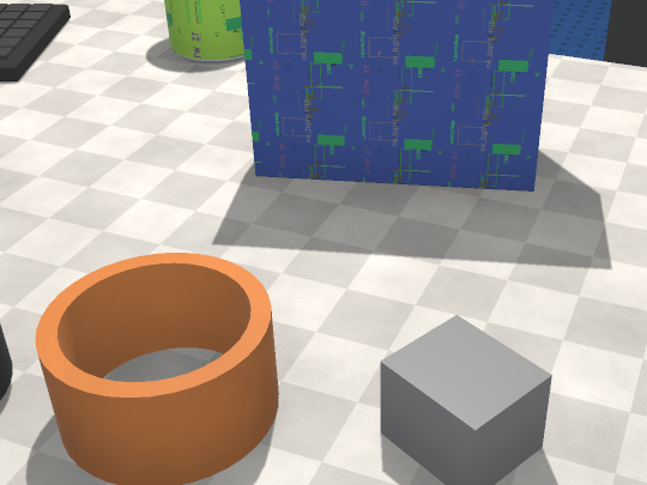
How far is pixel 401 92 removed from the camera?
1.689 feet

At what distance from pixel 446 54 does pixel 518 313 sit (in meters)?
0.150

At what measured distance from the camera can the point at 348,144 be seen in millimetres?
539

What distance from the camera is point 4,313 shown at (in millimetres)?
459

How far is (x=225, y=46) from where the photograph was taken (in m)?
0.698

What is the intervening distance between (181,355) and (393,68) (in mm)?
198

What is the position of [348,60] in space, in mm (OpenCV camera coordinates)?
(14, -101, 510)

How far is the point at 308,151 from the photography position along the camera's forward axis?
54.6 cm

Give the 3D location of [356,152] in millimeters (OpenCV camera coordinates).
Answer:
(19, -53, 541)

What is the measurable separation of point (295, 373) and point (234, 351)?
2.58 inches

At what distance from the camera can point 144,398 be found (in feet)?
1.100

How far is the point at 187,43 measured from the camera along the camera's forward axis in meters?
0.701

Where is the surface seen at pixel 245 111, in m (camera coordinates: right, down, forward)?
(-0.054, -0.090, 0.638)

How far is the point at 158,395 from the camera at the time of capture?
0.335 meters

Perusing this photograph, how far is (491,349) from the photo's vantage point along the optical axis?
0.361 m
